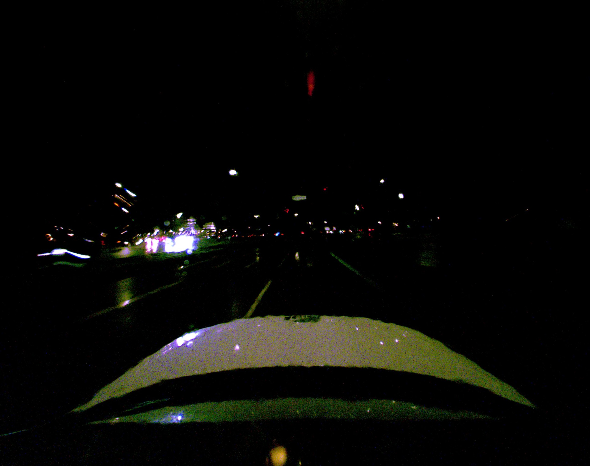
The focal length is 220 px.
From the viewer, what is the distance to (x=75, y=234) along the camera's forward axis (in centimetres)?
5105

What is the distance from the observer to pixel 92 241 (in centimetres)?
2575

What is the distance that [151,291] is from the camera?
6.03m

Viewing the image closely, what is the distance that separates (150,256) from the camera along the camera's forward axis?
15.3m

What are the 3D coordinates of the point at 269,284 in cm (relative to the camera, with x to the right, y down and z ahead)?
(-90, 159, 671)

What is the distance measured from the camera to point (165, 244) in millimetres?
43914

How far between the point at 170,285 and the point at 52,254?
65.0 feet

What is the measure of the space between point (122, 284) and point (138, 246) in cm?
3979

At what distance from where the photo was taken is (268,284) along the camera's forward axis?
675 centimetres

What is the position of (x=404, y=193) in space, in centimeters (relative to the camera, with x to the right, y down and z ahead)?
(1616, -570, 3385)

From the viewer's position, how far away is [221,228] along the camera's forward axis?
23.3m

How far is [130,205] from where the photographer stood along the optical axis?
26.2 m

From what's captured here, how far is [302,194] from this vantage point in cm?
2624

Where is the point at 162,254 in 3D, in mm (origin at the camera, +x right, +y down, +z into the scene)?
(-10561, 1723, 17041)

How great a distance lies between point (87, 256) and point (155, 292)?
2067 cm

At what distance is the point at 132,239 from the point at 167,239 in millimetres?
6102
